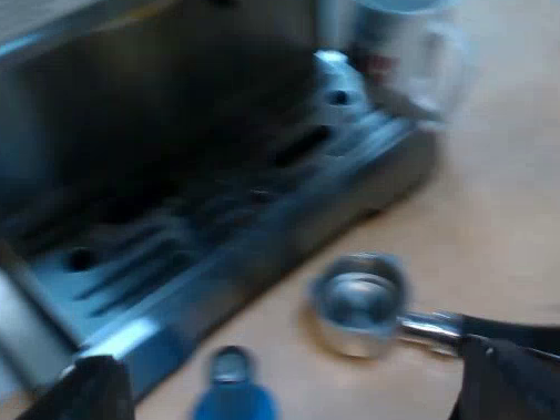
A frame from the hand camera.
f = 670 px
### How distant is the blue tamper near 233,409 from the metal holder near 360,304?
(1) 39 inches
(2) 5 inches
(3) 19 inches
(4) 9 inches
(2) 5 inches

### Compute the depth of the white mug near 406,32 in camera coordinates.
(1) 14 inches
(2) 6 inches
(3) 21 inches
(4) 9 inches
(3) 21 inches

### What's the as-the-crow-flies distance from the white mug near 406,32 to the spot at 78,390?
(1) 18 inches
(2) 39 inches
(1) 18 inches

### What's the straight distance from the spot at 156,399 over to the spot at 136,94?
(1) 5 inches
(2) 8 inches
(2) 8 inches

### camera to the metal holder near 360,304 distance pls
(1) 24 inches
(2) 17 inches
(2) 17 inches

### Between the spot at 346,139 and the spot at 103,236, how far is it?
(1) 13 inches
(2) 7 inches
(2) 7 inches

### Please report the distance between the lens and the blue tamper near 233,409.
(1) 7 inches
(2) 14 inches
(2) 14 inches

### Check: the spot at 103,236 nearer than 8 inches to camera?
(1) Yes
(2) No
(2) No

